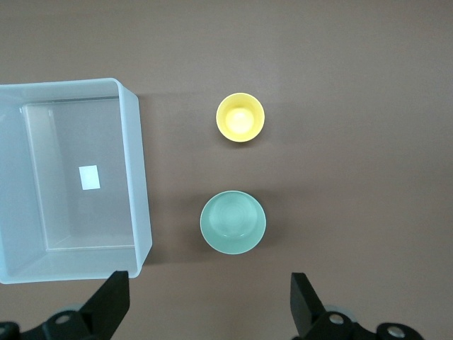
Measured side to side, is the mint-green bowl larger than 8 cm?
A: Yes
B: No

A

Grasp planning: width of the yellow cup?
A: 8 cm
B: 16 cm

A

Tell me the distance from the viewpoint to the mint-green bowl.
A: 34 cm
B: 55 cm

B

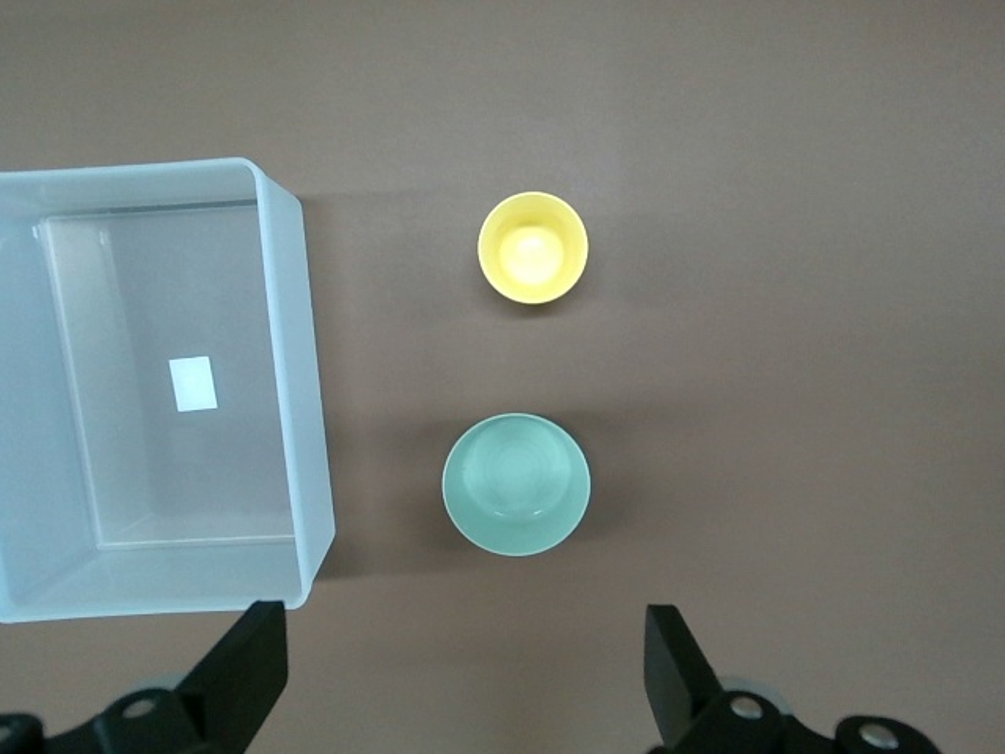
Tell me the distance from the viewpoint to the yellow cup.
A: 27 cm
B: 8 cm
C: 50 cm
D: 14 cm

C

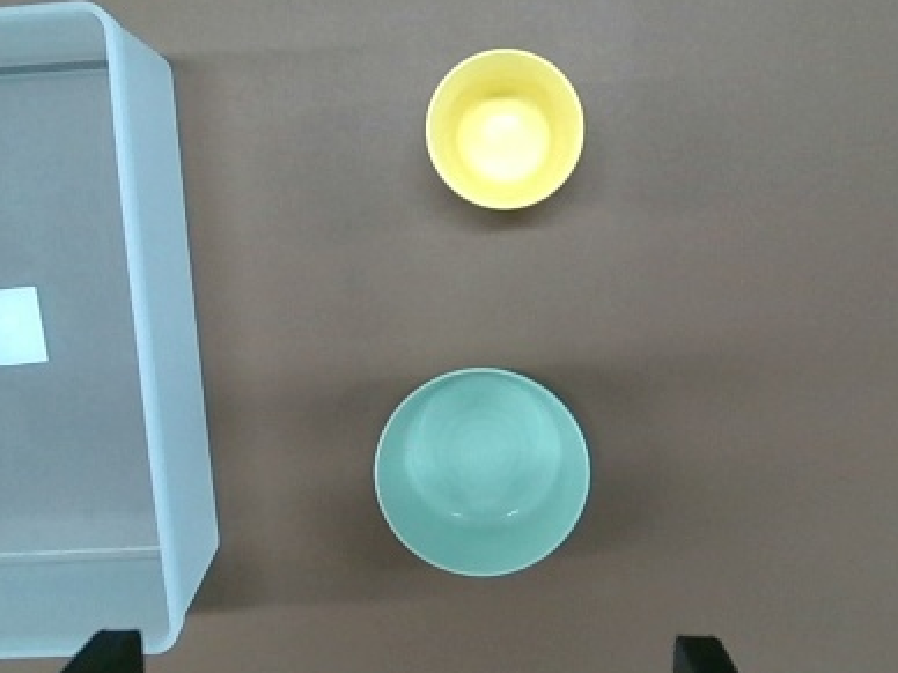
Tell me the distance from the viewpoint to the mint-green bowl.
A: 27 cm
B: 111 cm
C: 55 cm
D: 13 cm

C

